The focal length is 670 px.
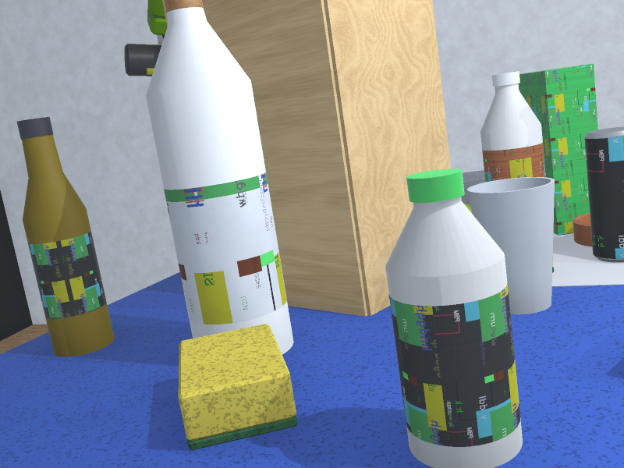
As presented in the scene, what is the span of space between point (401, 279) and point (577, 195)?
1.808 ft

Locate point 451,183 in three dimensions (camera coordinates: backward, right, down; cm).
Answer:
(-35.3, 7.3, -2.6)

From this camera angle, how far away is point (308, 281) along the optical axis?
26.98 inches

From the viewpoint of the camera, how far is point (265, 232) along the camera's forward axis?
22.10 inches

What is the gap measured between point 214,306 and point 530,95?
1.732 ft

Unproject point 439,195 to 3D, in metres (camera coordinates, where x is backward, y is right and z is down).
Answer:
(-0.353, 0.067, -0.020)

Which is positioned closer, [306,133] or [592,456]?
[592,456]

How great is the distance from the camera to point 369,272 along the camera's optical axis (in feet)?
2.10

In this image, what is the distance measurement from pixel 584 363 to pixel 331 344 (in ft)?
0.68

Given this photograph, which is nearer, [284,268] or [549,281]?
[549,281]

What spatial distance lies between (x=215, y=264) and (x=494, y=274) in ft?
0.86

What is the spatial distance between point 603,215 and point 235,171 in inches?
15.33

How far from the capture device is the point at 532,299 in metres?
0.58

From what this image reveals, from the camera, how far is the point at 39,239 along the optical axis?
2.092ft

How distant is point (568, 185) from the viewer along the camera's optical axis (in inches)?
32.45

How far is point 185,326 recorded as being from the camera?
0.70m

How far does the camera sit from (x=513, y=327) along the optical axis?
1.834ft

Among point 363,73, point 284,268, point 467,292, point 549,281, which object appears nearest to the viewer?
point 467,292

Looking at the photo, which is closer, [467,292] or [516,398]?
[467,292]

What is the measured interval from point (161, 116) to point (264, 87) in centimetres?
15.5

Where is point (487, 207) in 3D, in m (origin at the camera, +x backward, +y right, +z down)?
(-0.570, 0.149, -0.022)

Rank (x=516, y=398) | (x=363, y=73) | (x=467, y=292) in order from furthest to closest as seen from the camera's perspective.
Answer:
(x=363, y=73), (x=516, y=398), (x=467, y=292)

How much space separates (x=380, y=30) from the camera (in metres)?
0.64
